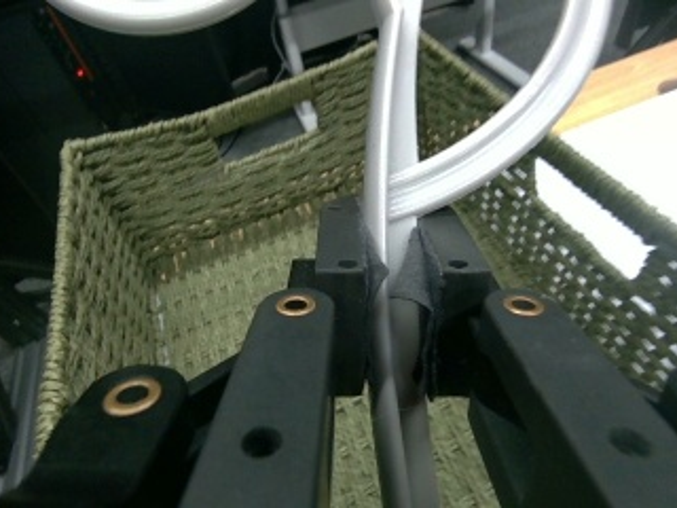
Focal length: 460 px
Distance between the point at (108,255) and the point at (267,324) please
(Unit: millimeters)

276mm.

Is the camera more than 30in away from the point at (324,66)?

No.

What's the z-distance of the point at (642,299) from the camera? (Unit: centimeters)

21.1cm.

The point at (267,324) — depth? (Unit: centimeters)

7.3cm.

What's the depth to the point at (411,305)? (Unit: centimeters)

9.5cm.

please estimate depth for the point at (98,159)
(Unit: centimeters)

32.9cm.

